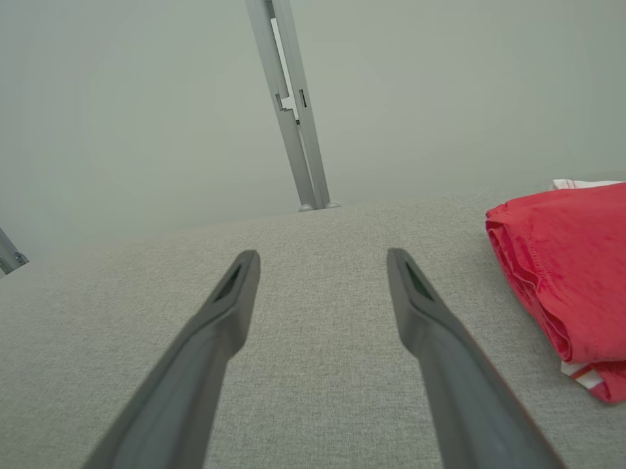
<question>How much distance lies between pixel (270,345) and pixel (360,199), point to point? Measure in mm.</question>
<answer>558 mm</answer>
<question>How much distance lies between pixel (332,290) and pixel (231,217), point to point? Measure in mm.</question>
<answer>609 mm</answer>
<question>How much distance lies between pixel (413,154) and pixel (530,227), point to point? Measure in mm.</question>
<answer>488 mm</answer>
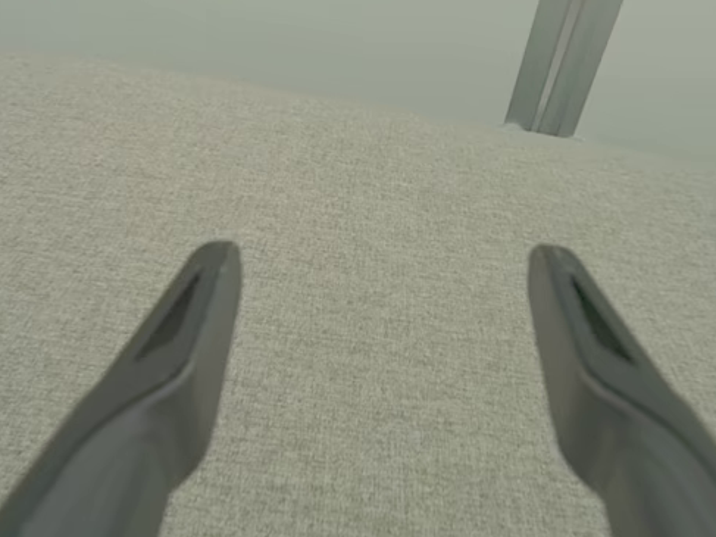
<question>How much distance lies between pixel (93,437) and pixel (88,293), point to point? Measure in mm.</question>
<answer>204 mm</answer>
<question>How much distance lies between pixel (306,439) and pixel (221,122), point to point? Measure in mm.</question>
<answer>218 mm</answer>
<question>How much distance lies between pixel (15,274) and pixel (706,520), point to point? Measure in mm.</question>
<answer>256 mm</answer>
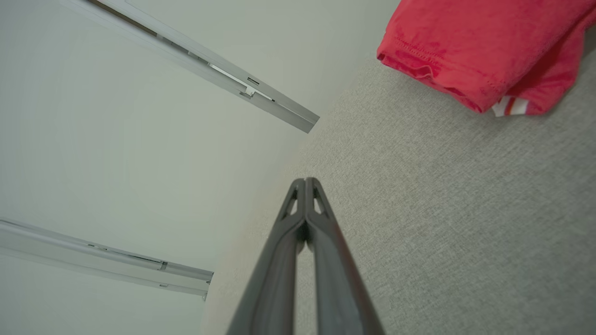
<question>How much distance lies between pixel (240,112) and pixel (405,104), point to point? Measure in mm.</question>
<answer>593 mm</answer>
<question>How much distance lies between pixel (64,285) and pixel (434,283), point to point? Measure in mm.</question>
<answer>1389 mm</answer>
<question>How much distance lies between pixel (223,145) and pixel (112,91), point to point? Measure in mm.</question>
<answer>358 mm</answer>
